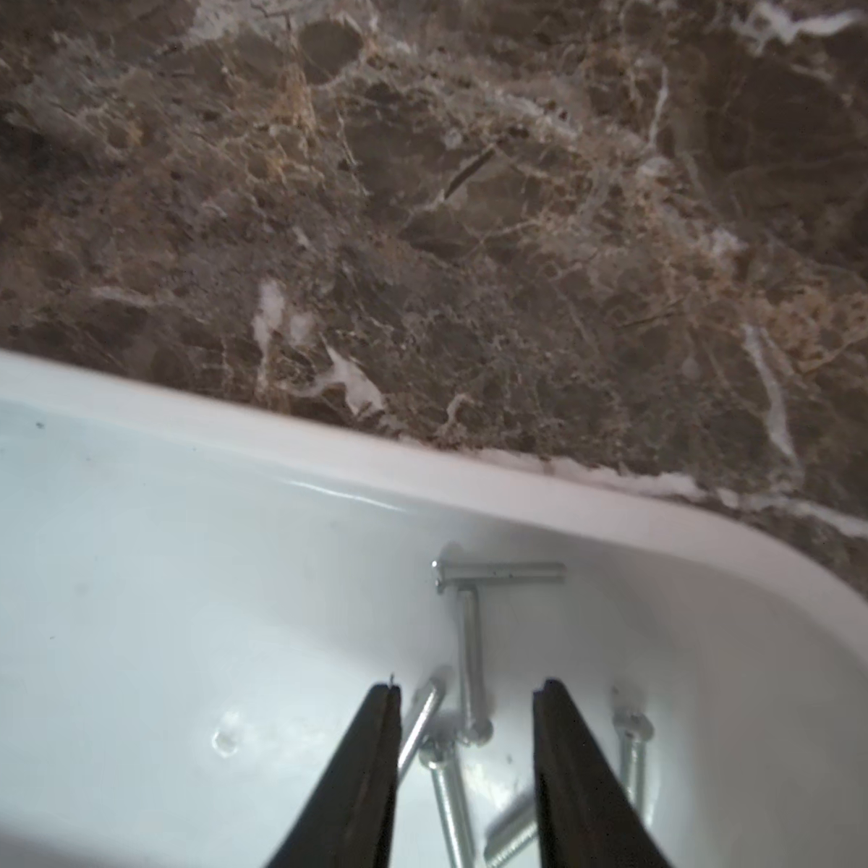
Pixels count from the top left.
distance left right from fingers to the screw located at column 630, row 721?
4.2 cm right
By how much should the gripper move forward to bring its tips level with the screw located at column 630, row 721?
around 1.7 cm
